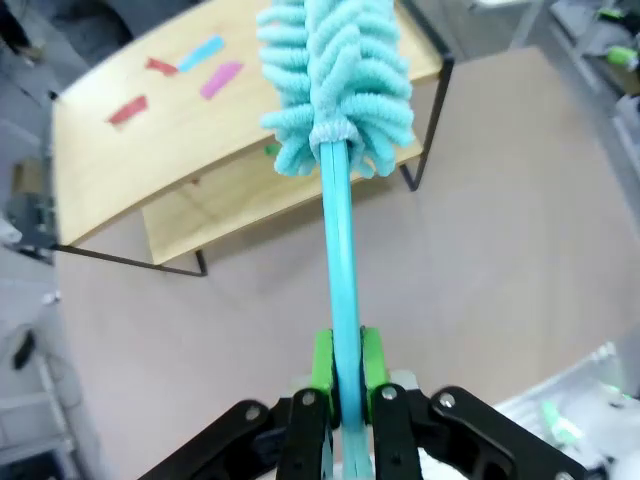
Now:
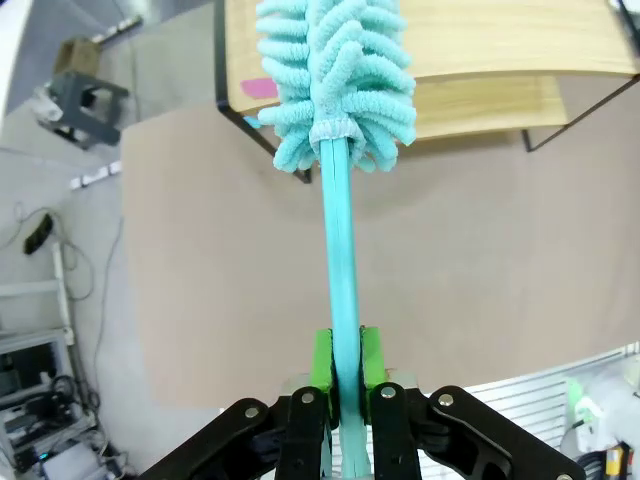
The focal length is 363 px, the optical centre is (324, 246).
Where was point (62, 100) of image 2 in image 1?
[20, 222]
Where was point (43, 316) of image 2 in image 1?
[41, 426]
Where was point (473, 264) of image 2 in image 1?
[377, 321]
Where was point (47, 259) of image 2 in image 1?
[35, 373]
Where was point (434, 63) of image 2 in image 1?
[193, 161]
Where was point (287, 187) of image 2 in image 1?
[188, 284]
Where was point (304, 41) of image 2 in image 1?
moved
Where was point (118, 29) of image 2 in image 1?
hidden
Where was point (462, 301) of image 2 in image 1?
hidden
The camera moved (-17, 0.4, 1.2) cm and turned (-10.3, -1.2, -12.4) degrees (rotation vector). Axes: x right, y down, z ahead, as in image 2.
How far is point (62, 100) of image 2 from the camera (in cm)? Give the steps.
Same point in image 1: (20, 222)
Lens distortion: too large to triangulate
Depth by eye ~ 130.8 cm
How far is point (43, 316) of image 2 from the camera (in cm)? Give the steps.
Same point in image 1: (41, 426)
Lens distortion: too large to triangulate
Depth by eye ~ 171.7 cm
